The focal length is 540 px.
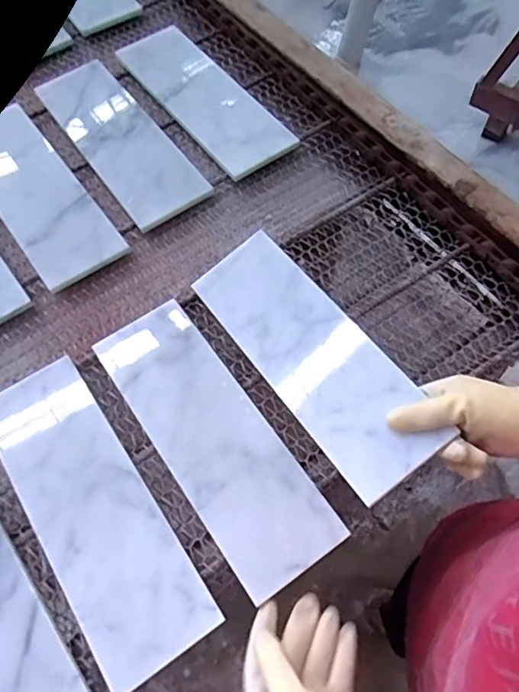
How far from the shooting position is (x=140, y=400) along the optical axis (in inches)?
21.93

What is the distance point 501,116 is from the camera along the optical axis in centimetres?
210.9

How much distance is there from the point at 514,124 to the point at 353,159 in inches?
65.78

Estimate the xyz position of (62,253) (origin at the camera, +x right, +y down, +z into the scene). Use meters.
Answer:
(-0.237, -0.112, 0.651)

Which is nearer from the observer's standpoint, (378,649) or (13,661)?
(13,661)

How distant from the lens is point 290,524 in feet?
1.619

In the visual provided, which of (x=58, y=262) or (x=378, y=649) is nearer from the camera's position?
(x=58, y=262)

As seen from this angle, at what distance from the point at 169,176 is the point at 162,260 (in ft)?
0.382

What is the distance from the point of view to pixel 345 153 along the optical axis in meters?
0.743

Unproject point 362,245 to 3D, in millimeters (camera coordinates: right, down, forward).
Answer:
(128, -124, 669)

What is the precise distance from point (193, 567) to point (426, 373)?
12.31 inches

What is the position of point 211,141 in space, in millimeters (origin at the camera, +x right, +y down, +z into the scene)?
(-65, -279, 739)

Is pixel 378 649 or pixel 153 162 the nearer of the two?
pixel 153 162

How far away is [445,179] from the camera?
27.99 inches

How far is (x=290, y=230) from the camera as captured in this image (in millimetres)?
685

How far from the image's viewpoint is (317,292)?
22.50 inches

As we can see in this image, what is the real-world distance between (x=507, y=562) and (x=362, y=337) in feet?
0.754

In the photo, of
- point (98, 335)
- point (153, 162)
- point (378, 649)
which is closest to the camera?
point (98, 335)

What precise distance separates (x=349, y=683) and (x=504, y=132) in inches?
87.23

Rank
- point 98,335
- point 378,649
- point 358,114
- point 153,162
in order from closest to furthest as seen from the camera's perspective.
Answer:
point 98,335
point 153,162
point 358,114
point 378,649

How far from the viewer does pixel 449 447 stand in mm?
462

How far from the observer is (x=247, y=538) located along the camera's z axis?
1.605ft

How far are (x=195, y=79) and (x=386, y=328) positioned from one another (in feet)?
1.565
